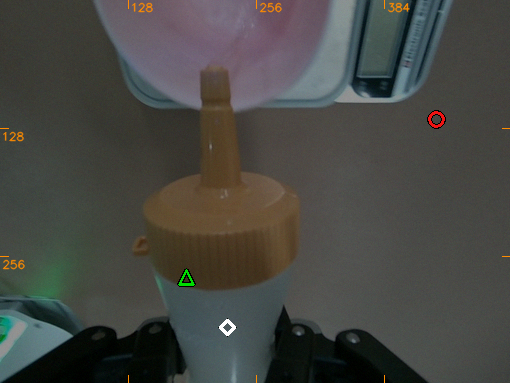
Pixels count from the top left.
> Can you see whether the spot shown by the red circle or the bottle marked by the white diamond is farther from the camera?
the spot shown by the red circle
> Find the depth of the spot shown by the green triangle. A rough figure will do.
89 mm
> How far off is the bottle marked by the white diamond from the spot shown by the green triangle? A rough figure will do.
24 mm
